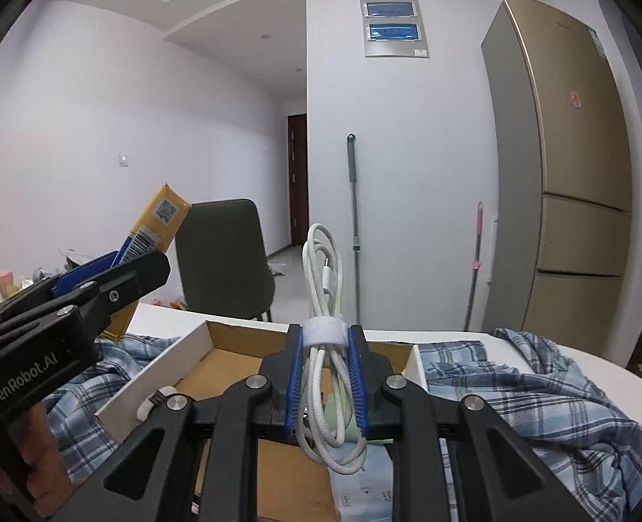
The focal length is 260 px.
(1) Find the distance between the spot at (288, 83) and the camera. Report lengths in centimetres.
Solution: approx. 300.0 cm
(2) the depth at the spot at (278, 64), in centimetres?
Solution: approx. 238.7 cm
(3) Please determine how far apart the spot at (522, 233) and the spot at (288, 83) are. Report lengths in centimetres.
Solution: approx. 347.2 cm
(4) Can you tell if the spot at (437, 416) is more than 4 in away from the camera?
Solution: no
